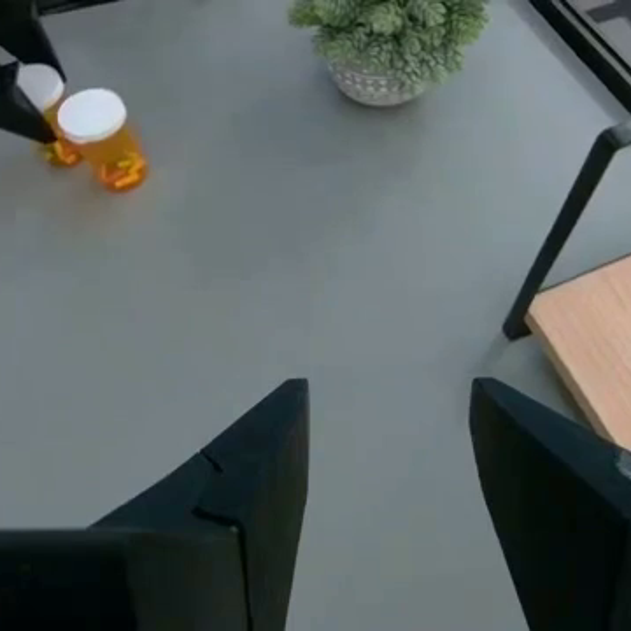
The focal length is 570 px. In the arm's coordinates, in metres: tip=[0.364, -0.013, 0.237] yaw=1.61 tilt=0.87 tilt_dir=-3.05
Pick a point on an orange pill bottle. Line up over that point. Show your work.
Orange pill bottle: pixel (93, 123)
Going straight down, the gripper lands at: (393, 551)
Gap right in the image ~ -0.200 m
Gap up in the image ~ 0.266 m
Image right, in the arm's axes = (cos(yaw), sin(yaw)) = (cos(1.61), sin(1.61)) = (-0.039, 0.999)
Image up, in the arm's axes = (-sin(yaw), cos(yaw)) = (-0.999, -0.039)
Move = gap right * image right + gap up * image up = -0.200 * (-0.039, 0.999) + 0.266 * (-0.999, -0.039) = (-0.258, -0.210) m
Target = tip + move = (0.364, -0.013) + (-0.258, -0.210) = (0.106, -0.223) m
Length of the move = sqrt((-0.258)**2 + (-0.210)**2) = 0.333 m
Lined up to begin with (within 0.02 m)? 0.333 >= 0.02, so no
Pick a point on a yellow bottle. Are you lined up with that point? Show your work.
Yellow bottle: pixel (39, 77)
Going straight down, the gripper lands at: (393, 551)
Gap right in the image ~ -0.248 m
Gap up in the image ~ 0.310 m
Image right, in the arm's axes = (cos(yaw), sin(yaw)) = (cos(1.61), sin(1.61)) = (-0.039, 0.999)
Image up, in the arm's axes = (-sin(yaw), cos(yaw)) = (-0.999, -0.039)
Move = gap right * image right + gap up * image up = -0.248 * (-0.039, 0.999) + 0.310 * (-0.999, -0.039) = (-0.300, -0.260) m
Target = tip + move = (0.364, -0.013) + (-0.300, -0.260) = (0.064, -0.273) m
Length of the move = sqrt((-0.300)**2 + (-0.260)**2) = 0.397 m
Lined up (within 0.02 m)? 0.397 >= 0.02, so no
